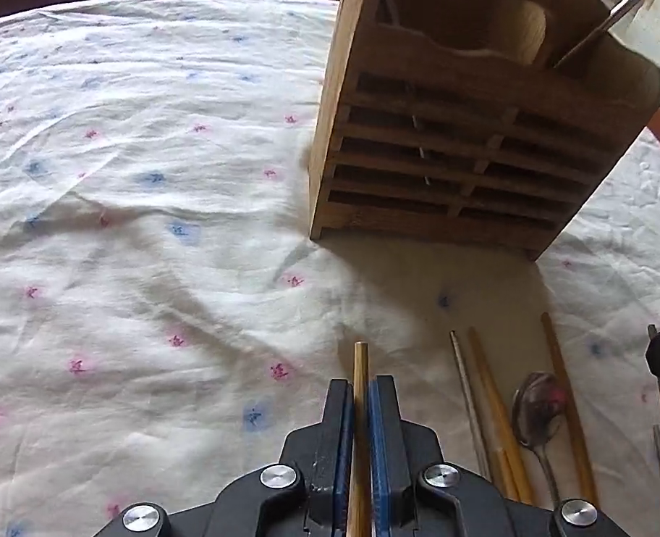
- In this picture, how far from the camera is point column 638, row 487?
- Roughly 17.2cm.
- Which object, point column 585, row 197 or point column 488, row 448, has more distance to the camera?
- Point column 585, row 197.
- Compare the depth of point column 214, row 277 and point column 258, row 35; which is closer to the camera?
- Point column 214, row 277.
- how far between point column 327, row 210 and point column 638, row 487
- Roughly 22.0cm.
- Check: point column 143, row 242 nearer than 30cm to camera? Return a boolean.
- True
